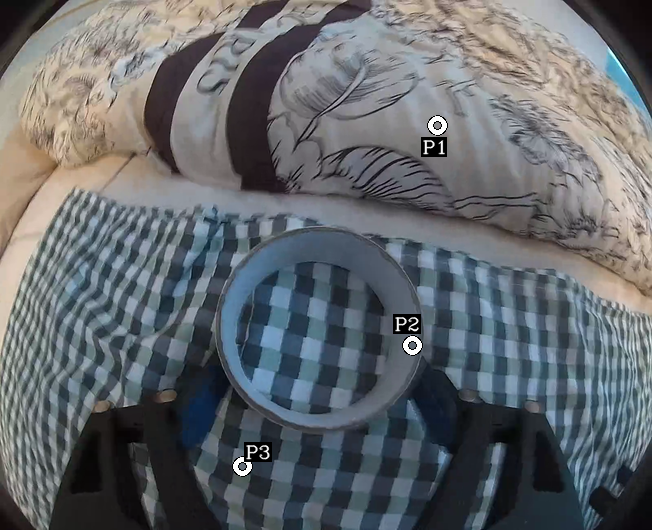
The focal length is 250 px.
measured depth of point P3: 8.7 centimetres
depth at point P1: 10.9 centimetres
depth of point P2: 9.3 centimetres
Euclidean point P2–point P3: 9.2 centimetres
